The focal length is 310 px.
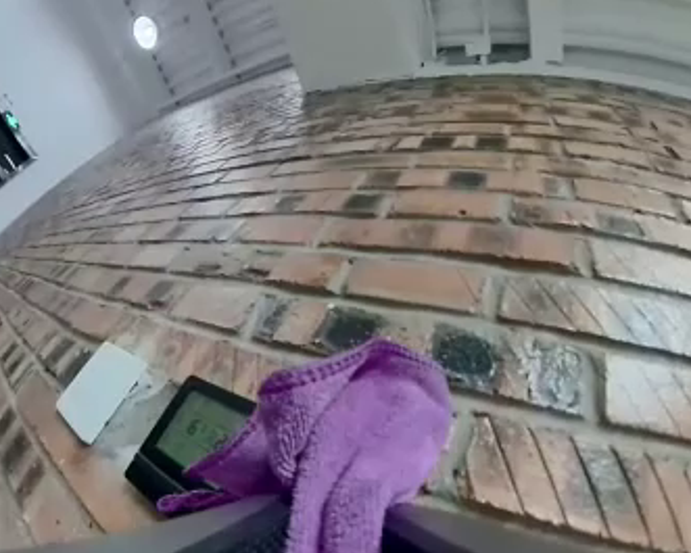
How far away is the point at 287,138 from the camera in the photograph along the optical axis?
0.674 metres

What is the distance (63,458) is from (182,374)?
0.474ft

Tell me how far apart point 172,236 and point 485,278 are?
0.437 meters

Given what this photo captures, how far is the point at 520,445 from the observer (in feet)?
0.452

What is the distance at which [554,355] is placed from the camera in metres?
0.172

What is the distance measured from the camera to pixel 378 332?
218mm

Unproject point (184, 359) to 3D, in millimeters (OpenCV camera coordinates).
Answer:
(-138, 68, 243)

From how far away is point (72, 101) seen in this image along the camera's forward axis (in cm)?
366.5

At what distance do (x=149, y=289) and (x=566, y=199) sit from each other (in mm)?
480

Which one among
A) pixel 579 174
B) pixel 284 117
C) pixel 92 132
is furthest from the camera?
pixel 92 132

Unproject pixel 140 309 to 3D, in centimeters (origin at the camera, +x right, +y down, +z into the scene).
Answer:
(-23.8, 3.1, 32.5)

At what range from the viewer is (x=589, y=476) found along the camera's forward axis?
0.378ft

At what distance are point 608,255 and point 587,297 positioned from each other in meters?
0.059

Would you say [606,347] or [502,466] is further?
[606,347]

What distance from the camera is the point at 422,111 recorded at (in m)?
0.602

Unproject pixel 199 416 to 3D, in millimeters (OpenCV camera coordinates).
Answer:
(-97, 90, 182)

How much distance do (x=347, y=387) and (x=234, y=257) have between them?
0.927 ft

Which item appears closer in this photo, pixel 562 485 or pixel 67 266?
pixel 562 485

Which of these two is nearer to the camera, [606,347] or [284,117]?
[606,347]

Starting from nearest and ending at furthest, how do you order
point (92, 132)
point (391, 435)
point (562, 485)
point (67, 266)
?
point (391, 435), point (562, 485), point (67, 266), point (92, 132)

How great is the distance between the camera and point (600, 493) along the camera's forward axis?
0.353 feet

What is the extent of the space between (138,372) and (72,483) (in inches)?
4.46

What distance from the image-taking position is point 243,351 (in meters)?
0.235
